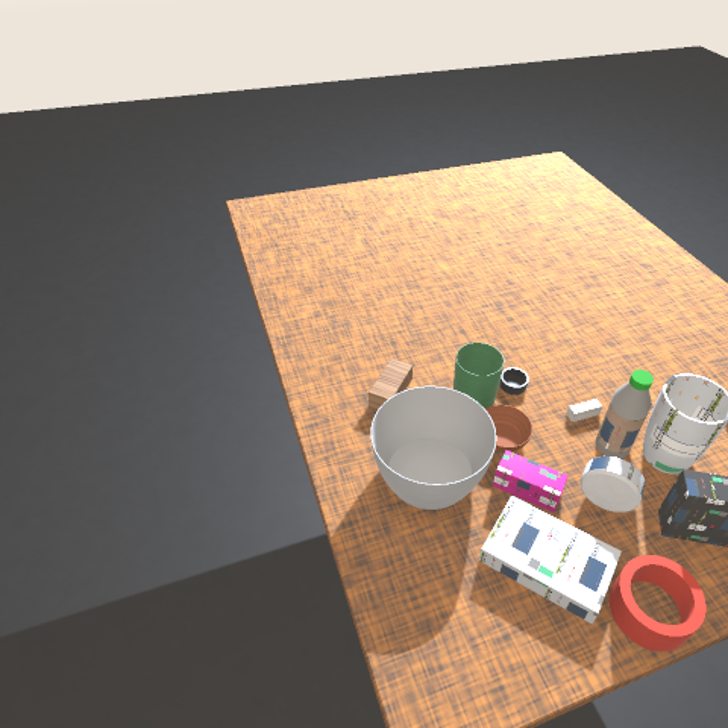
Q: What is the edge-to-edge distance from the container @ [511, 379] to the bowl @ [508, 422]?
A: approximately 0.059 m
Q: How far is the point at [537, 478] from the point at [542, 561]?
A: approximately 0.122 m
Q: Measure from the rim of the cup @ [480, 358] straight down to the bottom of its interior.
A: approximately 0.083 m
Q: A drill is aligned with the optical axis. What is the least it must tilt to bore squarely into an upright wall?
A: approximately 44 degrees
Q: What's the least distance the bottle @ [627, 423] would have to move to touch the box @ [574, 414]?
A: approximately 0.034 m
